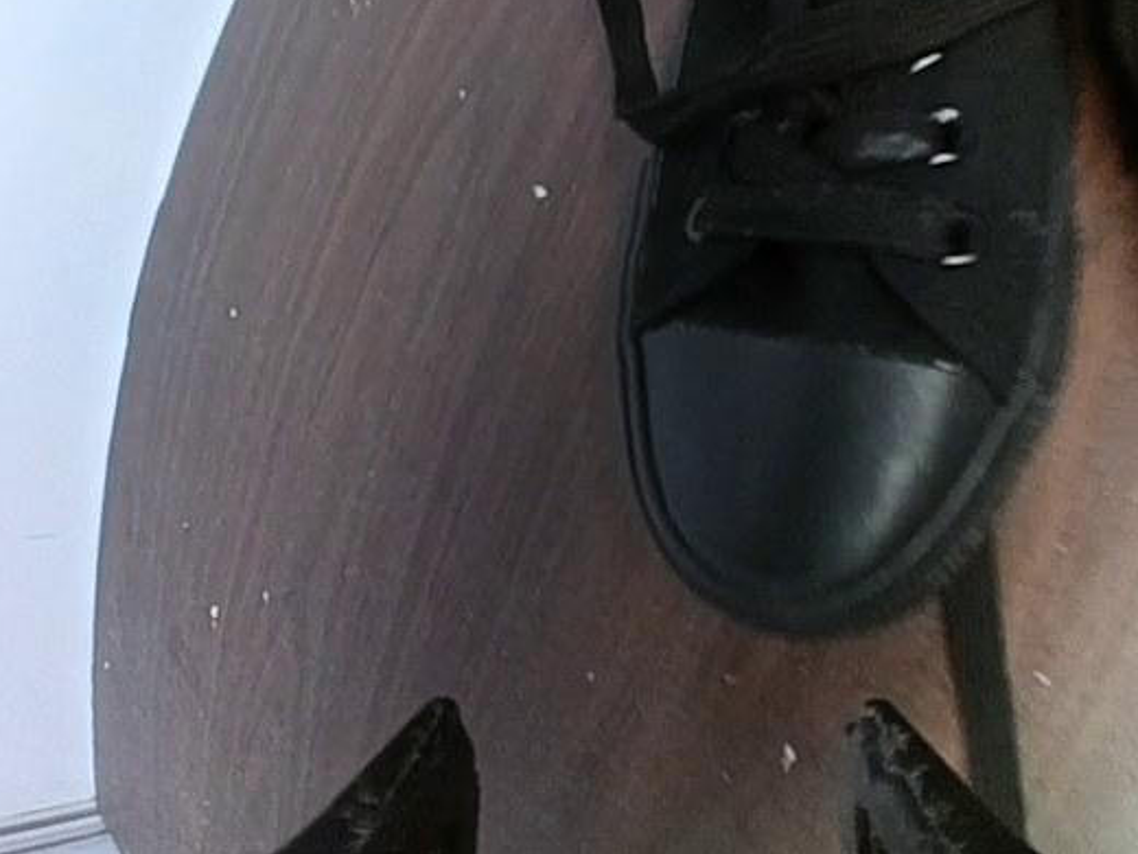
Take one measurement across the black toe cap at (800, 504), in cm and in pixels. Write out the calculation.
Real size ≈ 4.0 cm
Edge pixels: (787, 600), (822, 344)
Size in the image = √((822 - 787)² + (600 - 344)²) = 258 px
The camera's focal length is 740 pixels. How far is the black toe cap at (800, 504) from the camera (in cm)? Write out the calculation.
Distance = focal length × real size / size in the image = 740 × 4.0 / 258 = 11.5 cm
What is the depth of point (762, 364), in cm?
11.4
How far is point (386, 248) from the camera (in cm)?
23.6
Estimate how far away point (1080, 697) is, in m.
0.120
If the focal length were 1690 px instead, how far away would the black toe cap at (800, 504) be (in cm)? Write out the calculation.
Distance = focal length × real size / size in the image = 1690 × 4.0 / 258 = 26.2 cm
